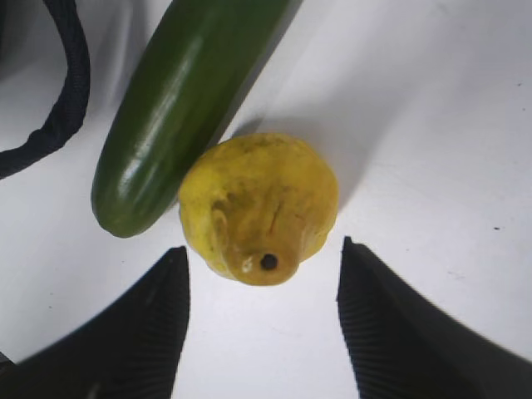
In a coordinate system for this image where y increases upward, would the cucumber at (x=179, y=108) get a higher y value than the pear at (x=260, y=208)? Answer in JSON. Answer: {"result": "yes"}
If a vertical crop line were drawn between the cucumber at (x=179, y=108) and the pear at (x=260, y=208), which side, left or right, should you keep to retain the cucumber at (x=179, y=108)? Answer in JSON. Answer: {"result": "left"}
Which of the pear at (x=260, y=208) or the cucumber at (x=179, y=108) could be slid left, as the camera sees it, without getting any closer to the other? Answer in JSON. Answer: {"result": "the cucumber"}
